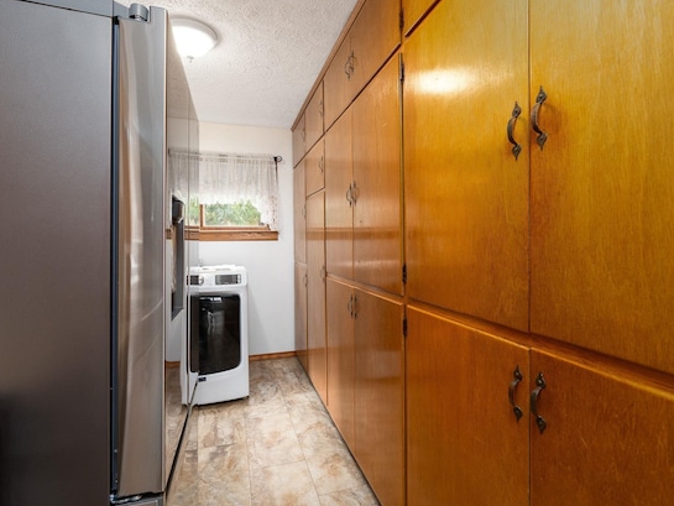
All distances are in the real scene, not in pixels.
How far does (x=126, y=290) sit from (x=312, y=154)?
7.42 feet

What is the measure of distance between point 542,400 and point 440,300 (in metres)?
0.41

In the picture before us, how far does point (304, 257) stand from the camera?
3.30 meters

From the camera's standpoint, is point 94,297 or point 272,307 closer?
point 94,297

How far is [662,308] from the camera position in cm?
54

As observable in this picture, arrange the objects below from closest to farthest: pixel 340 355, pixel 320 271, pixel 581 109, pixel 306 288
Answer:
pixel 581 109 < pixel 340 355 < pixel 320 271 < pixel 306 288

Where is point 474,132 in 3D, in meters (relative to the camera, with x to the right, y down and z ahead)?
(0.37, -0.32, 0.94)

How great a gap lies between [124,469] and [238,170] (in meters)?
3.22

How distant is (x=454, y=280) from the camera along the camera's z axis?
1040 mm

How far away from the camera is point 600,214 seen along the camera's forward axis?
0.62 m

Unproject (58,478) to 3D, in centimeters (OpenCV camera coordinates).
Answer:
(-61, 50, 82)

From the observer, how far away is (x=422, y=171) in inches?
47.3

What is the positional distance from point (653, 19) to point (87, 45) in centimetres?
108

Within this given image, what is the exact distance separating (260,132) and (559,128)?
11.5 ft

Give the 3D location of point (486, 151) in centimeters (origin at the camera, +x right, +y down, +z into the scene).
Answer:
(39, -26, 89)

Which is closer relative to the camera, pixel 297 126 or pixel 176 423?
pixel 176 423

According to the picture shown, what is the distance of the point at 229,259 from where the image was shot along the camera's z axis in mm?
3722

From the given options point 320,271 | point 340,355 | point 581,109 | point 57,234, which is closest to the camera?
point 581,109

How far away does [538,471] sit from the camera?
79 cm

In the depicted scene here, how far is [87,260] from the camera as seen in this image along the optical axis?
0.81m

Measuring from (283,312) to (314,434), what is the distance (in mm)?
1641

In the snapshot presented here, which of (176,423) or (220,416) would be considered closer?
(176,423)

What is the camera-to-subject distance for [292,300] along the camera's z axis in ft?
12.8
